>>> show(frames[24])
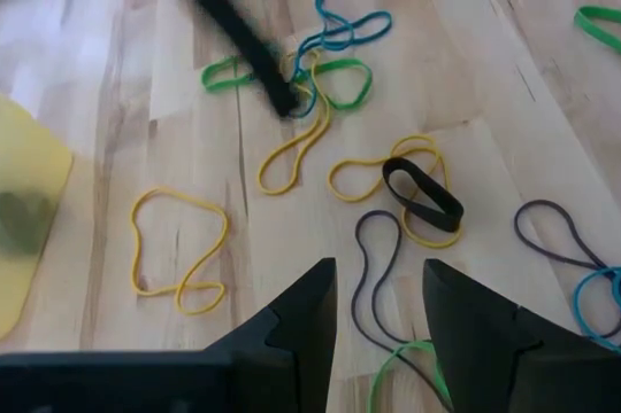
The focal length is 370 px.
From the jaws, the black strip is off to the right as seen in the photo.
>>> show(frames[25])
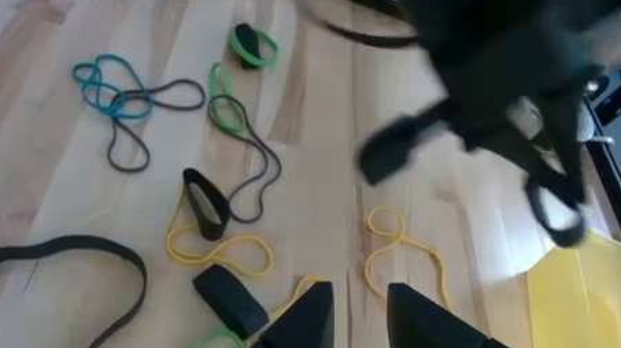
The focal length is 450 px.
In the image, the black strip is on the left.
